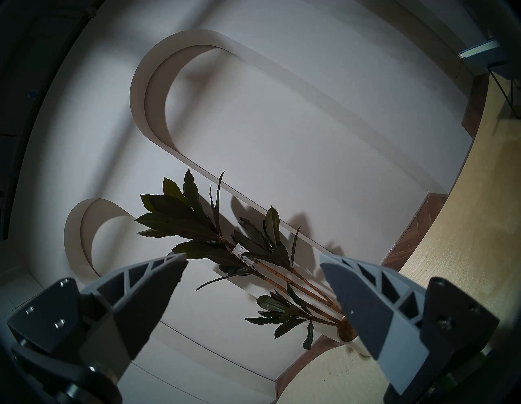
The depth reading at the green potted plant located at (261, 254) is 106.7 centimetres.
